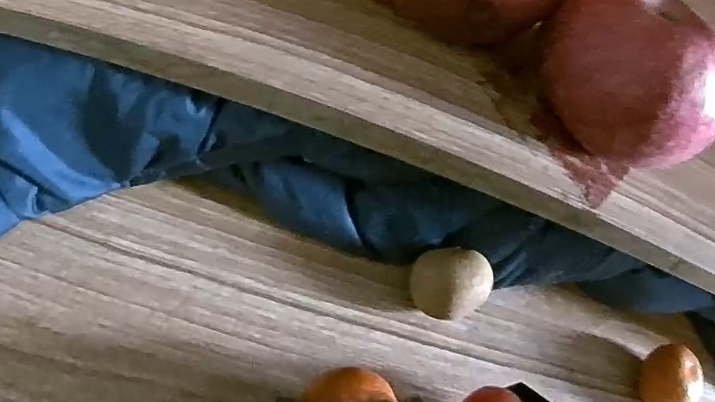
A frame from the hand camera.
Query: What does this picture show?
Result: Several round, fruit-like objects sit on wood-grain surfaces, with a length of wrinkled fabric running between them.
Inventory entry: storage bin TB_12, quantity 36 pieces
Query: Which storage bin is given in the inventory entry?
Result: The storage bin is TB_12.
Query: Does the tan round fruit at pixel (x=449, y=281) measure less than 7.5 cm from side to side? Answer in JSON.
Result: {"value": true}
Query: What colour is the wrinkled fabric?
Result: Dark blue
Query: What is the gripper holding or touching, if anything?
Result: Nothing that can be seen
